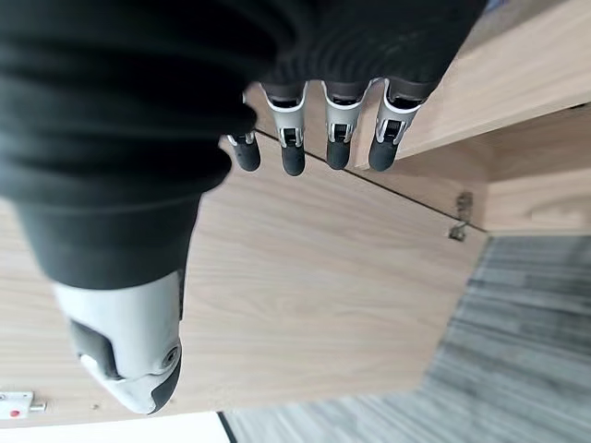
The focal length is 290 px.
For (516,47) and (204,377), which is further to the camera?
(204,377)

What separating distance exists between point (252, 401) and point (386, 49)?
0.538 meters

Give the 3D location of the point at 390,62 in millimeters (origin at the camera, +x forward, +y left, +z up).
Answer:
(69, -26, 41)

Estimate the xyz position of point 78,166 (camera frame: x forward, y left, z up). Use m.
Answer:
(0.039, 0.027, 0.009)

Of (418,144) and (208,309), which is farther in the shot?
(208,309)

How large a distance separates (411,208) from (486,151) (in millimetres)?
213

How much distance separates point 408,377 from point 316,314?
0.363 m

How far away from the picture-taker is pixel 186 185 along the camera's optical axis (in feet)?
0.171

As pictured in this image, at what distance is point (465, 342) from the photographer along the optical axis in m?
0.673

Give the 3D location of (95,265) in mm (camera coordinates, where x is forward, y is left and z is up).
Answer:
(45, 29, -5)

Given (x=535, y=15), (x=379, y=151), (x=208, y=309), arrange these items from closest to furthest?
(x=379, y=151) < (x=535, y=15) < (x=208, y=309)

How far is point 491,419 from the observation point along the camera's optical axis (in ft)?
1.965

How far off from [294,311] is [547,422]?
20.40 inches

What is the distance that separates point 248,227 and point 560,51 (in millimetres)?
353

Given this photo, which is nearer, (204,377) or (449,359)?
(204,377)

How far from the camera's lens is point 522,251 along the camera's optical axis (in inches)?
24.16

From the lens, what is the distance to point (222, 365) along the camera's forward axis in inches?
17.42

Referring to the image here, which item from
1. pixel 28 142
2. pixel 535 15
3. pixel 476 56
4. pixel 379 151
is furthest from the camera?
pixel 476 56

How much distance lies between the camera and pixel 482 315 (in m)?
0.655

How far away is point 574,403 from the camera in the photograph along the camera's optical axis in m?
0.496

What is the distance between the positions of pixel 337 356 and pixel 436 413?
0.362m

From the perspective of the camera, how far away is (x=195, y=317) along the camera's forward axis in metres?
0.399

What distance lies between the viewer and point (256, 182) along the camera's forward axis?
37.9 centimetres
